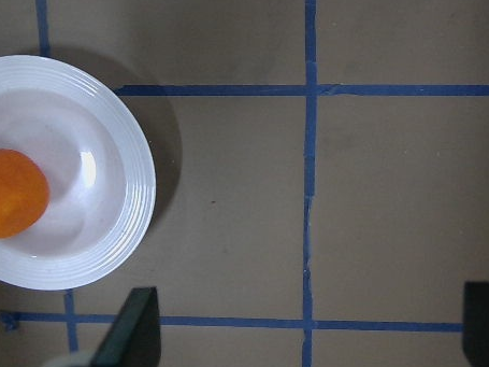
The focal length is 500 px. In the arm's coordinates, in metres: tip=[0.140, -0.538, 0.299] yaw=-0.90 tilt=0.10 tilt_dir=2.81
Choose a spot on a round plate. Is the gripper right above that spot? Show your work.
Round plate: at (38, 107)
Going straight down, the gripper lands at: (311, 130)
Offset right in the image: about -0.251 m
Offset up in the image: about 0.024 m
Image right, in the arm's axes = (cos(yaw), sin(yaw)) = (cos(-0.90), sin(-0.90)) = (0.622, -0.783)
Image up, in the arm's axes = (-sin(yaw), cos(yaw)) = (0.783, 0.622)
Move = offset right * image right + offset up * image up = -0.251 * (0.622, -0.783) + 0.024 * (0.783, 0.622) = (-0.137, 0.211) m
New position = tip + move = (0.140, -0.538) + (-0.137, 0.211) = (0.003, -0.327) m
Distance to move = sqrt((-0.137)^2 + 0.211^2) = 0.252 m
Lined up (within 0.02 m)? 0.252 >= 0.02, so no
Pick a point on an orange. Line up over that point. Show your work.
Orange: at (2, 187)
Going straight down, the gripper lands at: (311, 130)
Offset right in the image: about -0.267 m
Offset up in the image: about -0.041 m
Image right, in the arm's axes = (cos(yaw), sin(yaw)) = (cos(-0.90), sin(-0.90)) = (0.622, -0.783)
Image up, in the arm's axes = (-sin(yaw), cos(yaw)) = (0.783, 0.622)
Move = offset right * image right + offset up * image up = -0.267 * (0.622, -0.783) + (-0.041) * (0.783, 0.622) = (-0.198, 0.184) m
New position = tip + move = (0.140, -0.538) + (-0.198, 0.184) = (-0.058, -0.354) m
Distance to move = sqrt((-0.198)^2 + 0.184^2) = 0.270 m
Lined up already (within 0.02 m)? 0.270 >= 0.02, so no
